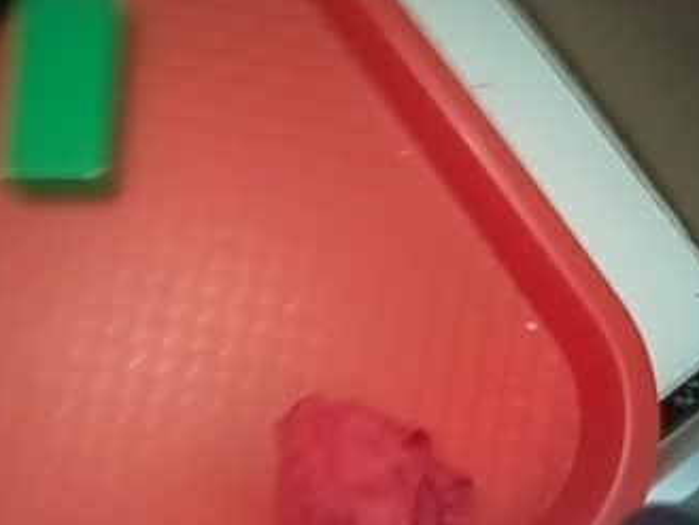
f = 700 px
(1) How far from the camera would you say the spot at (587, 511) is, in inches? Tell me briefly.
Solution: The estimated depth of the spot at (587, 511) from the camera is 7in.
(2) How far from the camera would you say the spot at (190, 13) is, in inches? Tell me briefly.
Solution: The estimated depth of the spot at (190, 13) from the camera is 9in.
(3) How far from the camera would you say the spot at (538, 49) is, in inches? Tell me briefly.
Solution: The estimated depth of the spot at (538, 49) from the camera is 9in.
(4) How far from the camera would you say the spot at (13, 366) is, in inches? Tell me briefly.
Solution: The estimated depth of the spot at (13, 366) from the camera is 7in.
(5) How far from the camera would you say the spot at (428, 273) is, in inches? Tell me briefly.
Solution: The estimated depth of the spot at (428, 273) from the camera is 8in.
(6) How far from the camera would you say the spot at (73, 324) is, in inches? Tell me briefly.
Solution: The estimated depth of the spot at (73, 324) from the camera is 8in.
